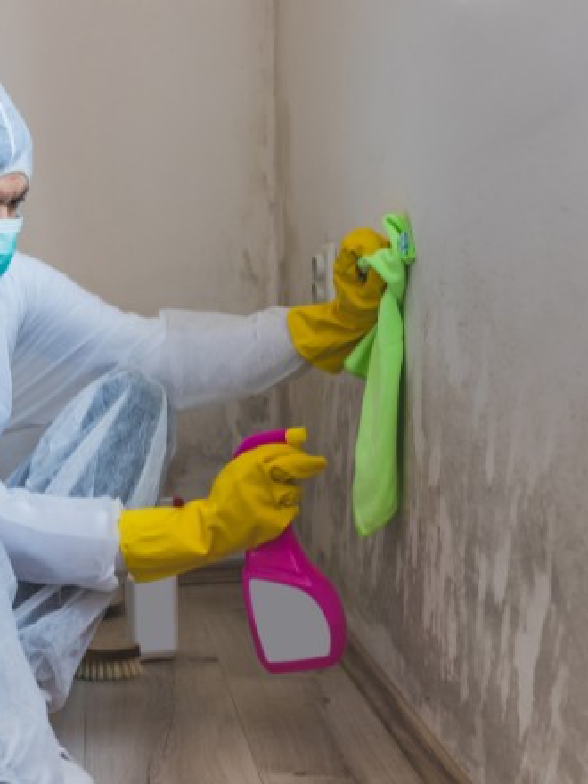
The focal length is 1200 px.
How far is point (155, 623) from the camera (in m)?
1.766
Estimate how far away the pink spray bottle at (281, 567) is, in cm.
148.6
